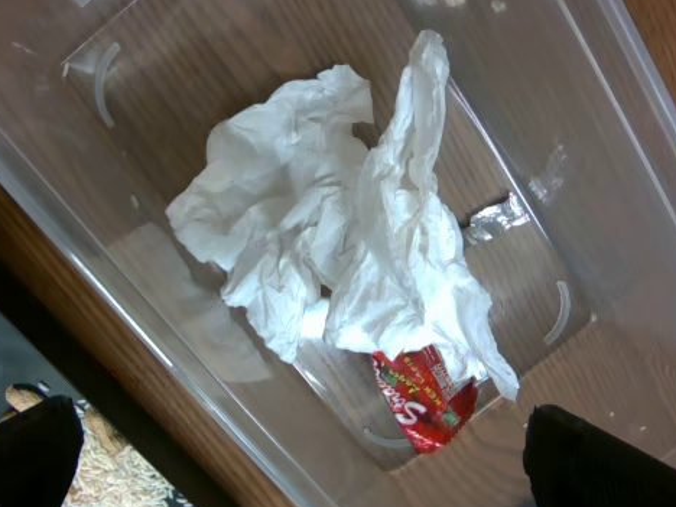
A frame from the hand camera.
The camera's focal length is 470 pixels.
Q1. Estimate, in the real 3D scene, the distance from point (337, 423) to point (169, 166).
(a) 173 mm
(b) 314 mm
(c) 95 mm
A1. (a) 173 mm

Q2. How much greater is the camera distance to point (332, 445) than to point (249, 295)?
(a) 28 mm
(b) 56 mm
A2. (b) 56 mm

Q3. Compared with point (337, 423), is point (142, 184) closer to the camera?
(a) Yes
(b) No
A3. (a) Yes

Q4. I want to know how far point (607, 214) is from the camera.
(a) 474 mm
(b) 905 mm
(c) 248 mm
A4. (c) 248 mm

Q5. Check if point (367, 416) is closer to camera than point (169, 166).
(a) No
(b) Yes
A5. (a) No

Q6. how far point (249, 295) from point (142, 184)
(a) 79 mm
(b) 45 mm
A6. (a) 79 mm

